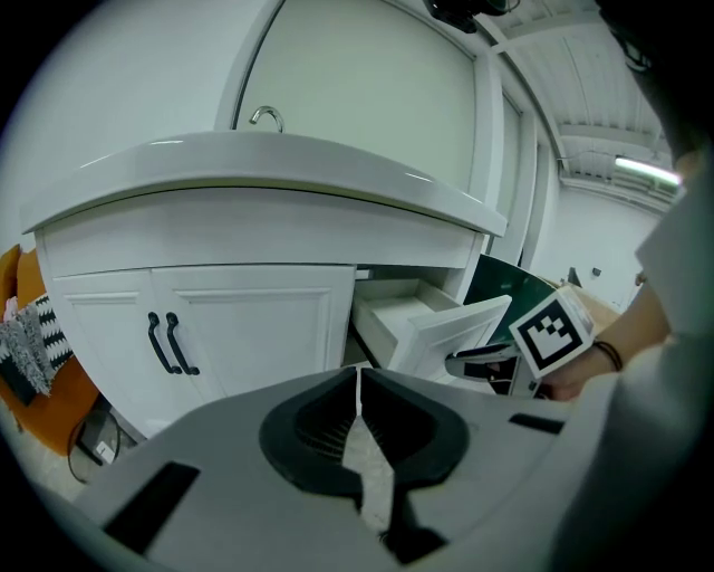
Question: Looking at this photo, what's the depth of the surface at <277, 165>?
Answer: around 5.3 in

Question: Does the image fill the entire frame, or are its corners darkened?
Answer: The corners of the image are darkened, as is typical of a wide fisheye view.

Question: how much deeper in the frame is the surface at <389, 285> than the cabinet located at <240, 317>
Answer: around 9.3 in

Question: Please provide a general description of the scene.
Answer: The photograph presents a wide, distorted view of a bright room containing a white cabinet unit with a countertop and a curved metal faucet. To the right, a person's arm is near a device bearing a black-and-white square marker, beside an open drawer. An orange furnishing draped with patterned fabric is visible on the left, and dark gripper jaws occupy the foreground.

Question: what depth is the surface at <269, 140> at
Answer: around 4.7 in

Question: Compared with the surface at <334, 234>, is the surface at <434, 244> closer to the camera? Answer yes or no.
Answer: no

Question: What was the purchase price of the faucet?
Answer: The price of the faucet cannot be determined from the photograph.

